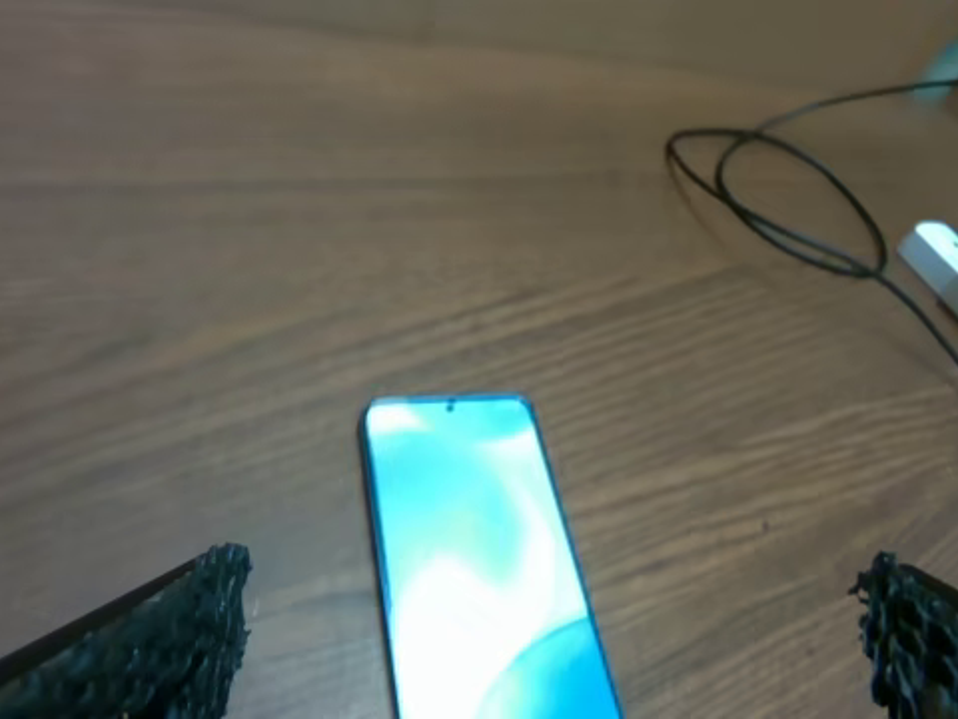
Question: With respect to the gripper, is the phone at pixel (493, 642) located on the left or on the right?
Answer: left

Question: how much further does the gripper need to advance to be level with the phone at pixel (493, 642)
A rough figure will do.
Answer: 9 cm

